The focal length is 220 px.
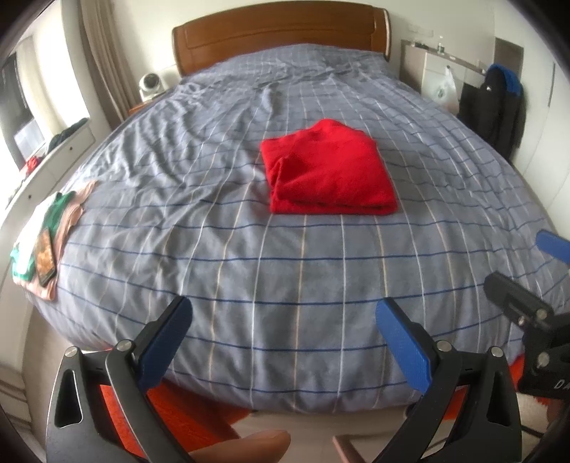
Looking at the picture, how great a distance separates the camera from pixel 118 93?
1.361 metres

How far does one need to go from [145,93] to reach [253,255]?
2.191 m

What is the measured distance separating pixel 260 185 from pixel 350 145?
6.30 inches

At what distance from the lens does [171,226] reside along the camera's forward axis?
31.1 centimetres

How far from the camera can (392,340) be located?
8.6cm

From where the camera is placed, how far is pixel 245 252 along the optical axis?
266 mm

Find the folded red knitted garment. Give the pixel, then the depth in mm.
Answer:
(329, 175), 287 mm

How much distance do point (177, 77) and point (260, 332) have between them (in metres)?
2.286

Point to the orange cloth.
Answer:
(177,417)

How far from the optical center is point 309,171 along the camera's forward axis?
1.011ft

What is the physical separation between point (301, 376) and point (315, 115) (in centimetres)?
56.8

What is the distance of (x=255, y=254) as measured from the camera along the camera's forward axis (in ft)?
0.864

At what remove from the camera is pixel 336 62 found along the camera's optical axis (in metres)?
1.049

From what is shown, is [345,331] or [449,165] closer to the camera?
[345,331]

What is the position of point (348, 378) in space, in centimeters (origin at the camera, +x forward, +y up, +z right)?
(19.0, -15.2, 7.0)

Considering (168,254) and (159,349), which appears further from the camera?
(168,254)

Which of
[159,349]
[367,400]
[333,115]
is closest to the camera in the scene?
[159,349]

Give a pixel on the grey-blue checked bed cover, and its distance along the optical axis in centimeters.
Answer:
[249, 278], 24.7 centimeters

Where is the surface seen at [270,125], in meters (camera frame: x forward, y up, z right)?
(0.499, 0.272, -0.030)

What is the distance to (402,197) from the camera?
0.999 ft
